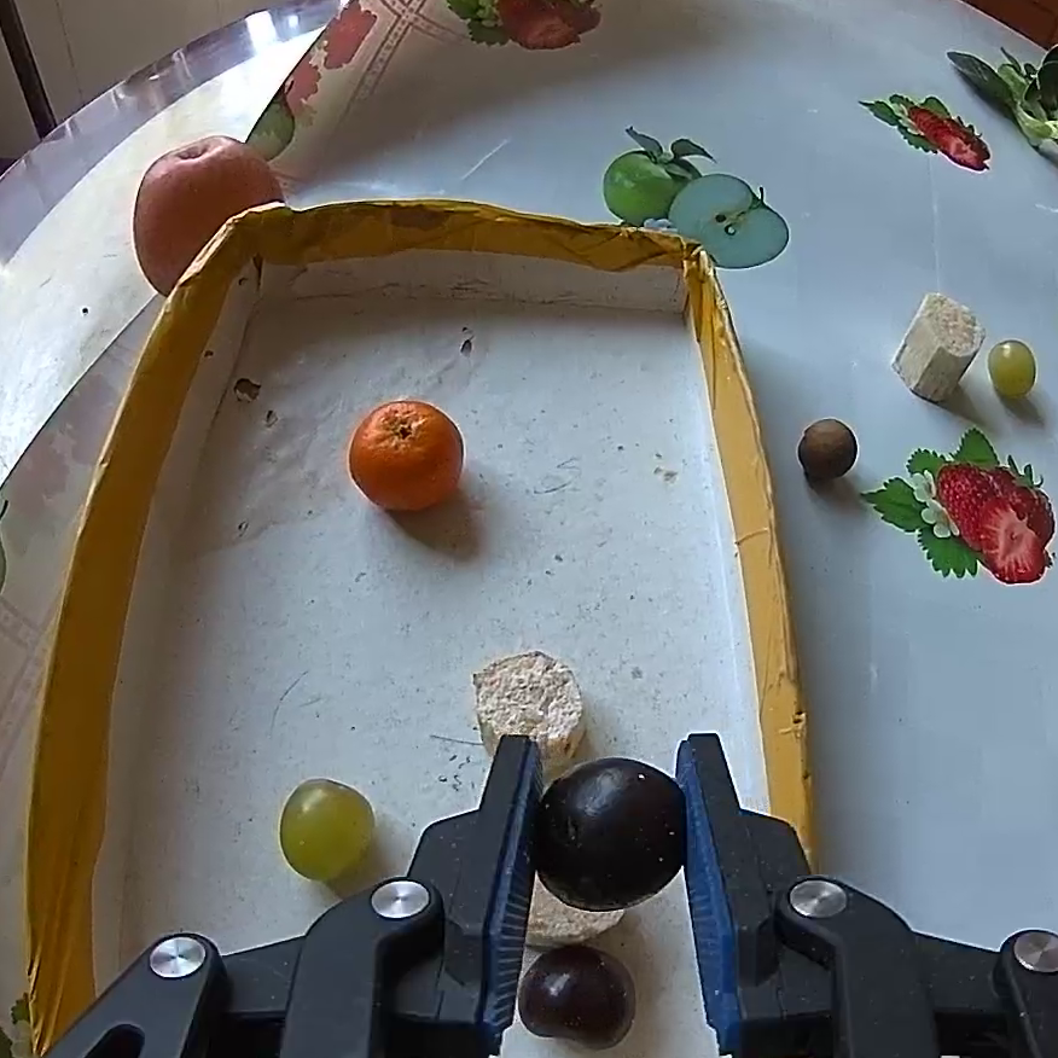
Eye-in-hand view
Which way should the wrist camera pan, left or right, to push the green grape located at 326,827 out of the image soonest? right
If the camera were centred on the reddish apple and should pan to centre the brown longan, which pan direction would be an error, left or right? left
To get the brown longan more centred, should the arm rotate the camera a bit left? no
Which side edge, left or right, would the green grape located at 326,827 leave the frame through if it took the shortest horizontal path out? left
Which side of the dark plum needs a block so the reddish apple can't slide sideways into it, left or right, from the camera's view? left
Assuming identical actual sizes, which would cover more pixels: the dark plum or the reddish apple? the dark plum
